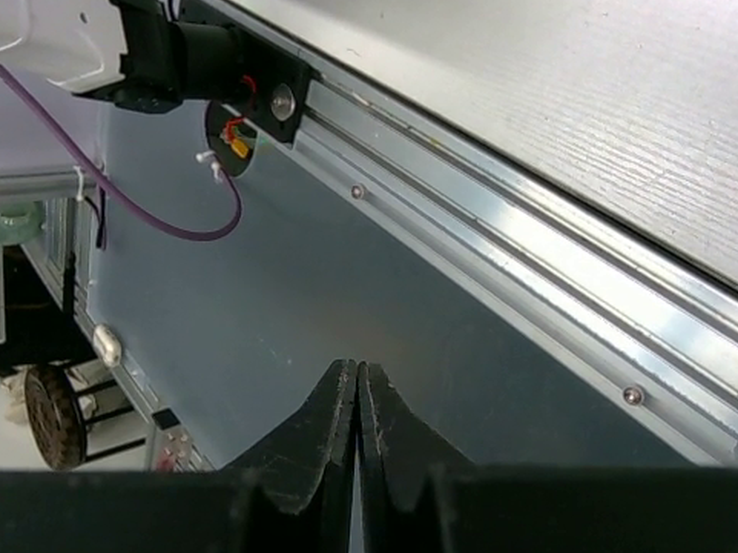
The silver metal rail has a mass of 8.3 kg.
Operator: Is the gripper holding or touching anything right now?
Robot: No, its dark fingers are closed together with nothing visible between them.
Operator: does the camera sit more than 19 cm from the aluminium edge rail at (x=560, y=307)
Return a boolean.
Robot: true
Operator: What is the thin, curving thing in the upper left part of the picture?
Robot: It is a purple cable.
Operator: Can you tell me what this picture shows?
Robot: A dark gripper points at a grey panel beside a silver metal rail, with a purple cable, part of a white and black machine and some clutter off to the left.
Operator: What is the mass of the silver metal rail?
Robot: The silver metal rail has a mass of 8.3 kg.
